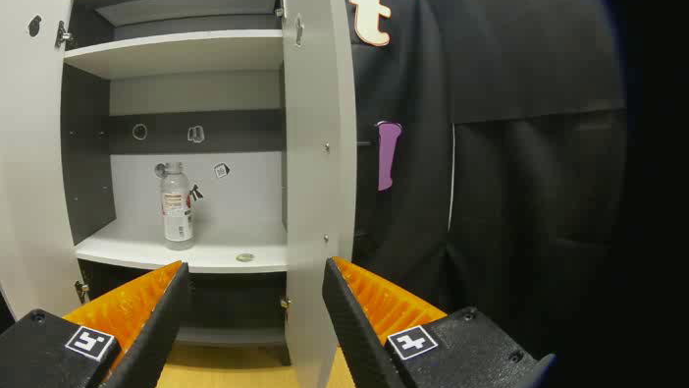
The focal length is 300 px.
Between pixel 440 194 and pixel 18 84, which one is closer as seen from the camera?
pixel 18 84

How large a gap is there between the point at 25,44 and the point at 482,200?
1470 millimetres

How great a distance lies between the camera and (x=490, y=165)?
3.488 feet

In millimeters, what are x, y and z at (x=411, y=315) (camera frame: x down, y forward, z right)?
(55, 106, 31)

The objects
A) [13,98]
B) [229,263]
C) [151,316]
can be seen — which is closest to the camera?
[151,316]

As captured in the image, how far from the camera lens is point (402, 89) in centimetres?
109.2

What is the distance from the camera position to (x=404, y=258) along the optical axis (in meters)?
1.269

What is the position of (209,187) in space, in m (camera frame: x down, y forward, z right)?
(-0.016, 0.706, -0.342)

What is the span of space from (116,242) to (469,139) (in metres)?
1.260

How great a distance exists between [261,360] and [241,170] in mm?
556

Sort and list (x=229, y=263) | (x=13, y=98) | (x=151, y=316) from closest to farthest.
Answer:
(x=151, y=316), (x=13, y=98), (x=229, y=263)

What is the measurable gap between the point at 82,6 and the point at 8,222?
1.886 ft

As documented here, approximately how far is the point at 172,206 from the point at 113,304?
501mm

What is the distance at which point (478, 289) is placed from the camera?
3.680ft

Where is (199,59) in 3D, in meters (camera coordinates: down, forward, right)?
(-0.324, 0.513, -0.290)

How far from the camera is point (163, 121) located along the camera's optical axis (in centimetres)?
62.7

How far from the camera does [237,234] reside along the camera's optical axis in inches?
26.66

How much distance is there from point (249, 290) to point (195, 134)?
478mm

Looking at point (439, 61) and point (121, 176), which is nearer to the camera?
point (121, 176)

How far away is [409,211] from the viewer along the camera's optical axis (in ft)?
3.976

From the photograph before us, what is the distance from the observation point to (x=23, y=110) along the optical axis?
0.778 ft

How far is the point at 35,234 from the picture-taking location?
0.940ft

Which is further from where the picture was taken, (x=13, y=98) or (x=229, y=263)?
(x=229, y=263)
